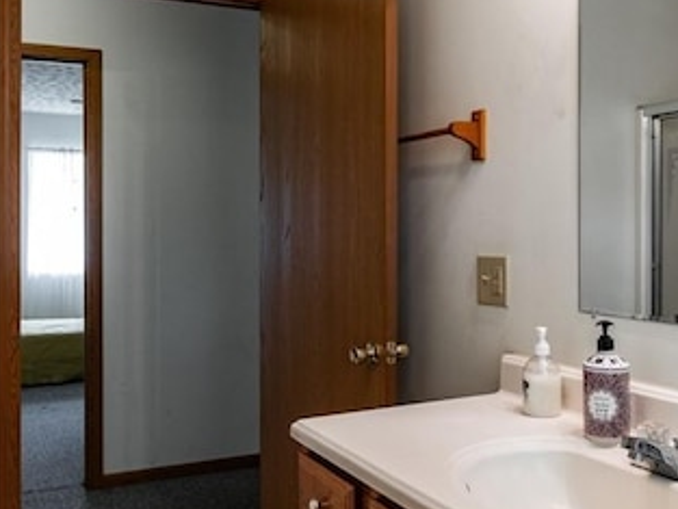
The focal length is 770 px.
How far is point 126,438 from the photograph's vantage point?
12.0 ft

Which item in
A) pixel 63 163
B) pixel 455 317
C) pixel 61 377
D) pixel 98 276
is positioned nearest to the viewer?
pixel 455 317

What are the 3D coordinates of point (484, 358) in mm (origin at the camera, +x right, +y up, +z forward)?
(353, -250, 1847)

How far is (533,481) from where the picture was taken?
1.29 meters

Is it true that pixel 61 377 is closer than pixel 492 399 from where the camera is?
No

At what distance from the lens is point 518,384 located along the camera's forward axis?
165 cm

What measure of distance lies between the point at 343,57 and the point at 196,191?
1870 mm

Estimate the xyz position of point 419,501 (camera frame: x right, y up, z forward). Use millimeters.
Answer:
(110, -333, 1044)

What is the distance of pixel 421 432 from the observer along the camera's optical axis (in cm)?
135

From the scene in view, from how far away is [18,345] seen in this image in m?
2.29

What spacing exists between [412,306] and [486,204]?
0.44m

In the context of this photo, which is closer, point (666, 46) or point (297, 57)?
point (666, 46)

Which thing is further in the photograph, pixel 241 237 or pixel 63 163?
pixel 63 163

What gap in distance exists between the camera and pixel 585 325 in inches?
60.0

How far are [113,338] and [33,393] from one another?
102 inches

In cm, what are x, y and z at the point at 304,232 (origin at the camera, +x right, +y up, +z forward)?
(-10, 7, 229)

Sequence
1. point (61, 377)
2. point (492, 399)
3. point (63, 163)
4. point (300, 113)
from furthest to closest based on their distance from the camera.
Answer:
point (63, 163) > point (61, 377) > point (300, 113) > point (492, 399)

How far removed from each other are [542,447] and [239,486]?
2.54 meters

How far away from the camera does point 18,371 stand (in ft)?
7.55

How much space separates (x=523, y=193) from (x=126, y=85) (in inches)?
98.1

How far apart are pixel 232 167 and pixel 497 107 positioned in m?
2.26

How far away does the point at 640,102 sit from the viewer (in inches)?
54.7

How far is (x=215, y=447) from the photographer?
3832 millimetres
